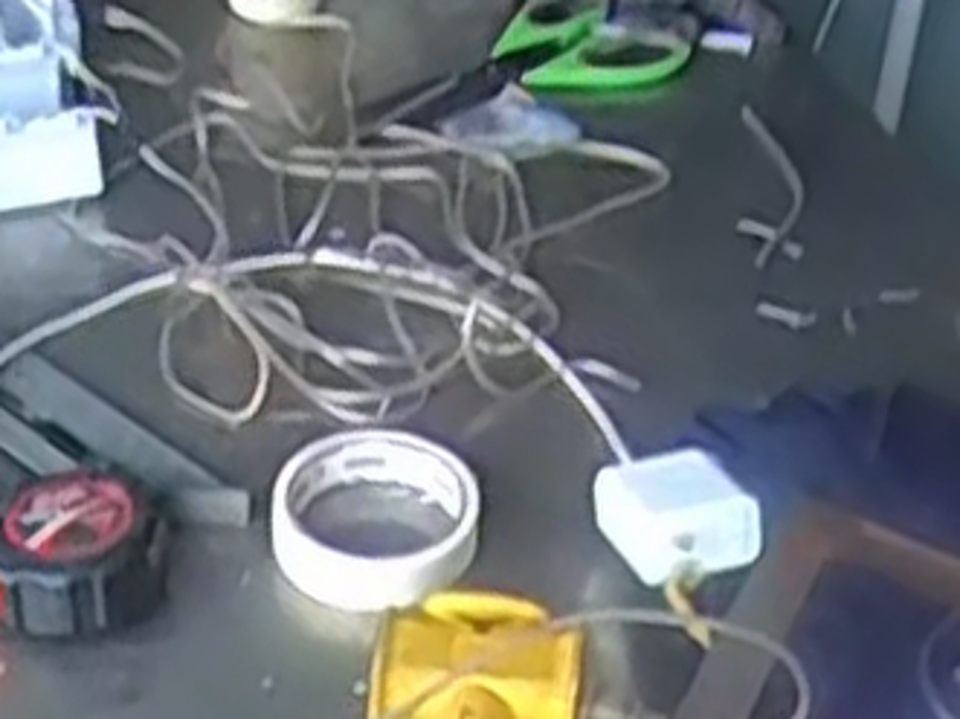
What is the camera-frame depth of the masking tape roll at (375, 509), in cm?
89.8
